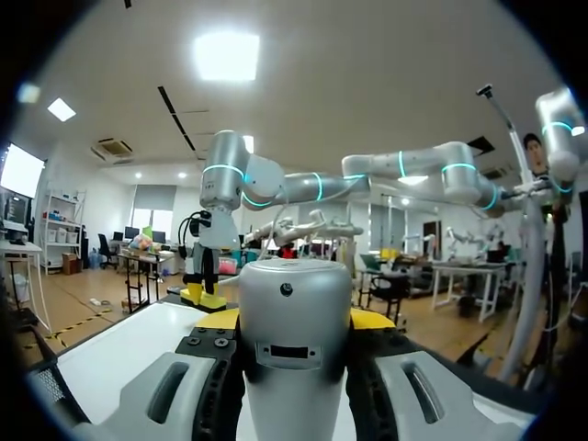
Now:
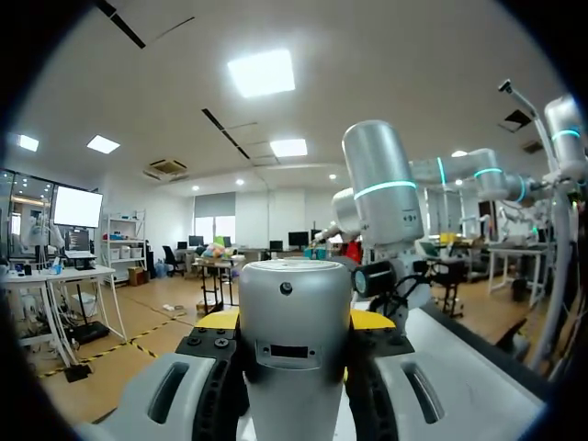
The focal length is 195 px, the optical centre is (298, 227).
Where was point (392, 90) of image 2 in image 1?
[355, 97]
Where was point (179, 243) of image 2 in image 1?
[115, 234]
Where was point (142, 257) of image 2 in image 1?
[77, 244]
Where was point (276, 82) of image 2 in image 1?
[237, 68]
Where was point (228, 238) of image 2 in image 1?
[163, 233]
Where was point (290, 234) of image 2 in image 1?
hidden
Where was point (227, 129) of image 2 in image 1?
[178, 113]
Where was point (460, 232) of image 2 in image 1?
[402, 250]
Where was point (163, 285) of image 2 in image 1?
[95, 277]
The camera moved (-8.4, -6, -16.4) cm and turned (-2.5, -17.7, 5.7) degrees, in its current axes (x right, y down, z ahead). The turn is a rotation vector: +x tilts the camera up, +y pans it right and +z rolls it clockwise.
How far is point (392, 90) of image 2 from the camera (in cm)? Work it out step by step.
In image 1: (355, 97)
Lens distortion: too large to triangulate
Estimated depth ≈ 164.1 cm
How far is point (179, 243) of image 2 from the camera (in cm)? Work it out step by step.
In image 1: (115, 234)
Lens distortion: too large to triangulate
Estimated depth ≈ 491.8 cm
